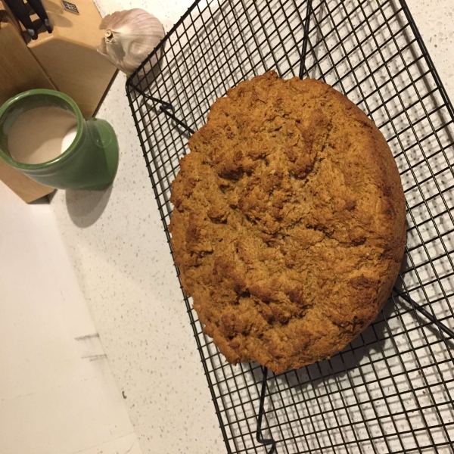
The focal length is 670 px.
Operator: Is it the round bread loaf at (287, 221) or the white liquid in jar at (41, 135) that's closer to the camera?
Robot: The round bread loaf
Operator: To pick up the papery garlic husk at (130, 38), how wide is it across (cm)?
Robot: 5.5 centimetres
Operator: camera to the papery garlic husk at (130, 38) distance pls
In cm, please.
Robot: 58.0 centimetres
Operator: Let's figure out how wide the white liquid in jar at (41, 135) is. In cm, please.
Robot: 6.6 centimetres
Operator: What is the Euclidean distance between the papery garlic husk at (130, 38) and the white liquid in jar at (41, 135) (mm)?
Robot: 118 millimetres
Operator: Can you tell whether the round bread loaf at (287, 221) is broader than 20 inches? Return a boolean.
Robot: False
